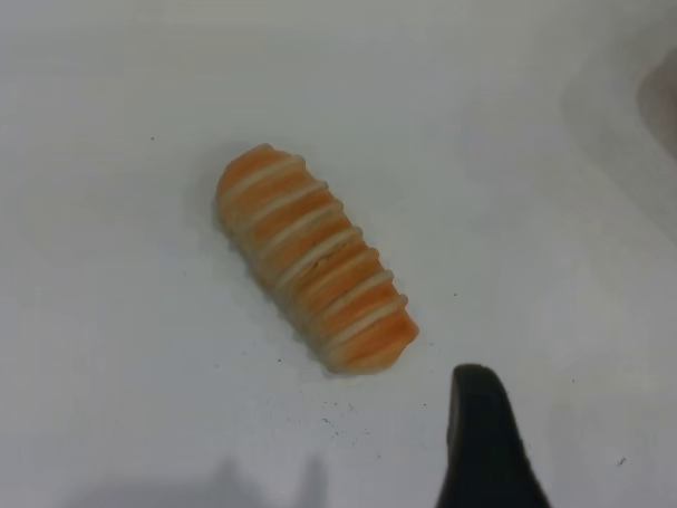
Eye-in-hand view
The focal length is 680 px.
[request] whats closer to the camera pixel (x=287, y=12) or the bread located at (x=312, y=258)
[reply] bread located at (x=312, y=258)
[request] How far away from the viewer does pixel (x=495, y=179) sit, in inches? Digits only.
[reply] 15.3
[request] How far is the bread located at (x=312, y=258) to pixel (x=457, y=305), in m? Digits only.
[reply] 0.093
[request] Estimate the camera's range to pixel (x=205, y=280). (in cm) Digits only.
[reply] 33.3
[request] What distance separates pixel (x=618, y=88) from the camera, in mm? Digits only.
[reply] 430
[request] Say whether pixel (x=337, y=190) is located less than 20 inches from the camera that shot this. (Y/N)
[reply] Y
